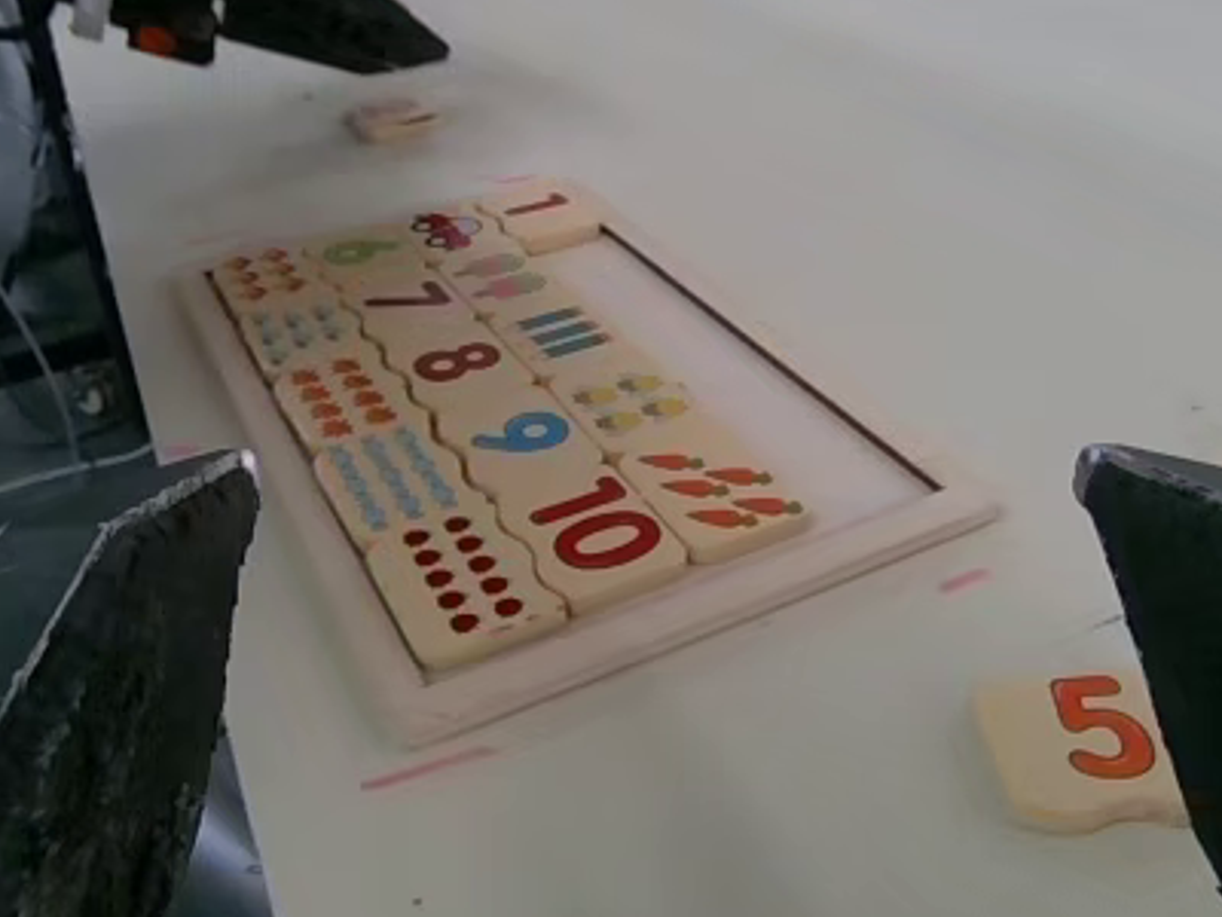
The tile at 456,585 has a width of 1 in.
